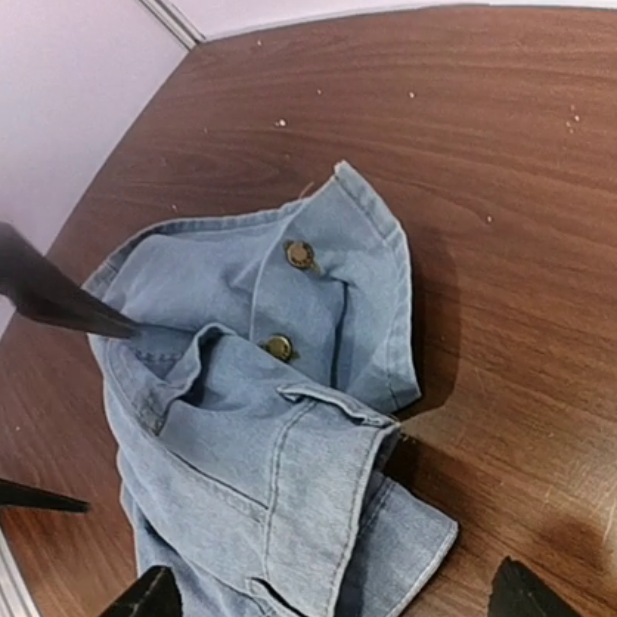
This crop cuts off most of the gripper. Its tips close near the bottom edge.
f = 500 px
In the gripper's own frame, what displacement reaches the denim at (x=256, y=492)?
left 3.5 centimetres; down 7.1 centimetres; forward 11.0 centimetres

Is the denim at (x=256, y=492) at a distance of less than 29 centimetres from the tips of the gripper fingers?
yes

